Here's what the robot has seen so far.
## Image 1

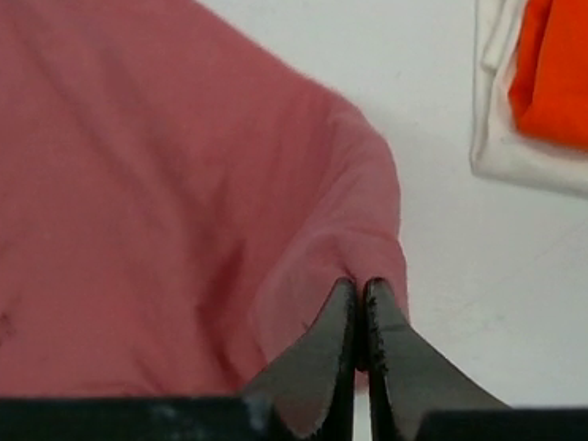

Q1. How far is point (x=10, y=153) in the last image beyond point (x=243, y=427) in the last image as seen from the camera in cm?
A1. 42.6

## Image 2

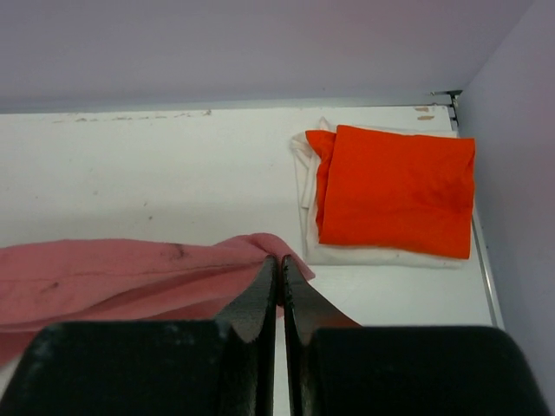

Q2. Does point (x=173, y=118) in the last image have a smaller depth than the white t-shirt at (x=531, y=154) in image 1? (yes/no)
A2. No

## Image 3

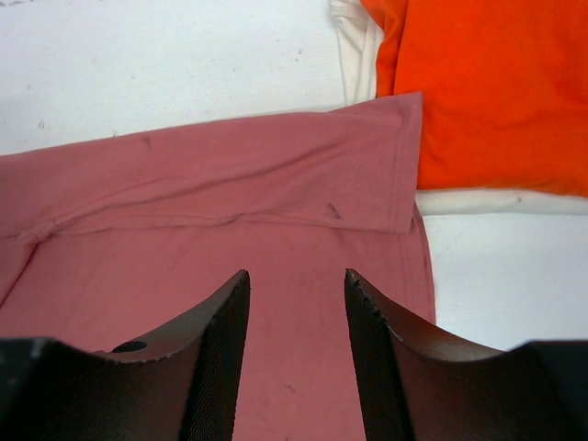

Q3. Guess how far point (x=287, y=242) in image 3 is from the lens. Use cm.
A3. 37.0

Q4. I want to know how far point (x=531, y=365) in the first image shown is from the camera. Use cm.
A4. 45.3

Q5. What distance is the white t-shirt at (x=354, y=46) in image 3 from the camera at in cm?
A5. 35.7

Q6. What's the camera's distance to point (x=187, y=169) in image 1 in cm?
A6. 45.5

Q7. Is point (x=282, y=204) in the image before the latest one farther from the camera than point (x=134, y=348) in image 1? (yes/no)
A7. Yes

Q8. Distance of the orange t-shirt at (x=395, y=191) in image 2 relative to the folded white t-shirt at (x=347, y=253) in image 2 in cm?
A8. 12.0

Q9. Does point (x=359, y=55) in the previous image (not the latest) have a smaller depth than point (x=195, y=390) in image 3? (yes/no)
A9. No

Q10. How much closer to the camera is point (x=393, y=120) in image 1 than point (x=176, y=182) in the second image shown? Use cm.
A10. 8.6

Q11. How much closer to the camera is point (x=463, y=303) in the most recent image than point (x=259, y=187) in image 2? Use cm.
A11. 23.0

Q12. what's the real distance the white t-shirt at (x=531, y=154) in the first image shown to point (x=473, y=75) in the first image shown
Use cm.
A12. 9.0

